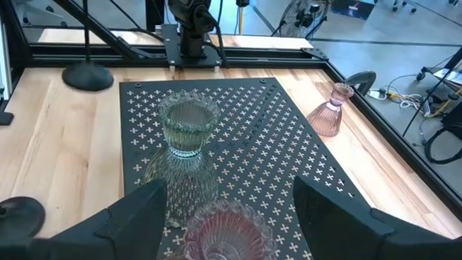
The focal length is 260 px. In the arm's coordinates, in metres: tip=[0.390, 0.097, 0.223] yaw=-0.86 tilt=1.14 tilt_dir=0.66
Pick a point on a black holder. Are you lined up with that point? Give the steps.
Black holder: pixel (12, 221)
Going straight down, the gripper lands at: (228, 202)
Gap right in the picture ~ -0.222 m
Gap up in the picture ~ 0.081 m (measured in the arm's xy plane; from this camera angle, the point appears below the landing spot)
Picture right, in the arm's axes = (cos(yaw), sin(yaw)) = (cos(-0.86), sin(-0.86)) = (0.652, -0.758)
Picture up, in the arm's axes = (-sin(yaw), cos(yaw)) = (0.758, 0.652)
Move = gap right * picture right + gap up * picture up = -0.222 * (0.652, -0.758) + 0.081 * (0.758, 0.652) = (-0.083, 0.221) m
New position = tip + move = (0.390, 0.097) + (-0.083, 0.221) = (0.307, 0.318) m
Distance to move = sqrt((-0.083)**2 + 0.221**2) = 0.236 m
Lined up (within 0.02 m)? 0.236 >= 0.02, so no
